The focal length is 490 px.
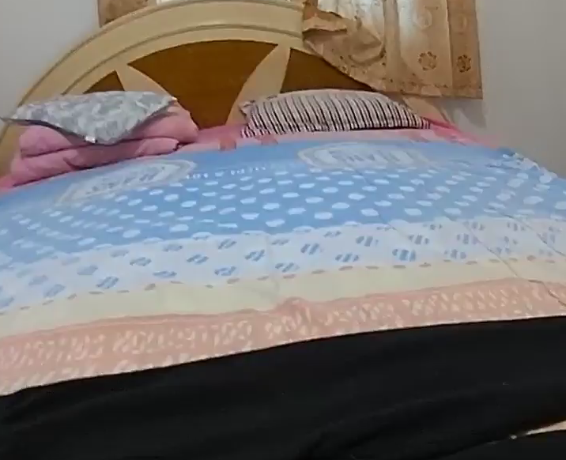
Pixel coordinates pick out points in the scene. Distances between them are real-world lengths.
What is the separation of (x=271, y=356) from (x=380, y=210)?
0.422 m

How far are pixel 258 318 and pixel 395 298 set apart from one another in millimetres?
135

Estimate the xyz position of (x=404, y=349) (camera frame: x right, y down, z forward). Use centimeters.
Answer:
(9.4, 8.8, 35.4)

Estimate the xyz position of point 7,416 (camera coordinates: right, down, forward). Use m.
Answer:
(-0.206, 0.129, 0.297)

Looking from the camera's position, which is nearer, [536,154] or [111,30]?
[111,30]

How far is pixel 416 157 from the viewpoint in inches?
44.39

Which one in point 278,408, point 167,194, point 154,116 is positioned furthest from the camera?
point 154,116

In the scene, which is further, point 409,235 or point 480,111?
point 480,111

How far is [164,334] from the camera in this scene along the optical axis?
16.74 inches

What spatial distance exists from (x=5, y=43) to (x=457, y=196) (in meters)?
1.745

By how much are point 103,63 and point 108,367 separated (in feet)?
5.204

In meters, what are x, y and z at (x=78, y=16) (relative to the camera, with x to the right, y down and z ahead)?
(-0.747, -0.877, 1.639)

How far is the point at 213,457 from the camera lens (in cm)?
26.1

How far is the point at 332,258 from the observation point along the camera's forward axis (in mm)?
564

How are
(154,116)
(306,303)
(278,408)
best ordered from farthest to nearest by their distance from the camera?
(154,116) → (306,303) → (278,408)

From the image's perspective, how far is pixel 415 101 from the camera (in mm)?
1830

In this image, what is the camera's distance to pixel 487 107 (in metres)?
1.932

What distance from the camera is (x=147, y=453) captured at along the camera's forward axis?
26.8 cm

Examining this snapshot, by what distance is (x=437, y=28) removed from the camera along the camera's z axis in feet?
5.801

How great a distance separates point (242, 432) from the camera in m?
0.282

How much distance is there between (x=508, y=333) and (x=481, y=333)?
2.5cm

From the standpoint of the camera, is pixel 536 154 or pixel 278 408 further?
pixel 536 154

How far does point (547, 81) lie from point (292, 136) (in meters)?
1.252
